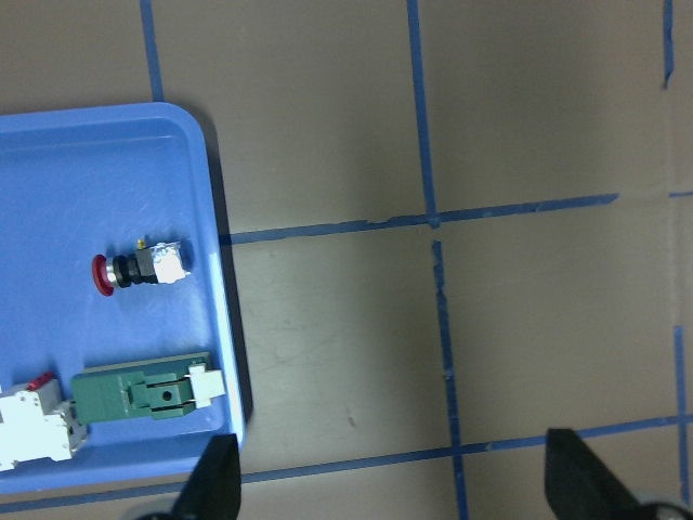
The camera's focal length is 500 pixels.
Measured from the camera, the point at [131, 236] is 46.1 cm away.
The direct distance between the point at [131, 236] and the point at [278, 144] works out to 16.0 cm.
From where the picture was taken, the point at [336, 54] is about 45.6 cm away.
The distance separating the point at [249, 412] and the point at [325, 468] is roughly 9.6 cm.
The point at [278, 144] sits 46.2 cm from the camera.
The point at [325, 468] is at a depth of 50.3 cm.
The point at [14, 53] has a depth from the camera of 43.8 cm.
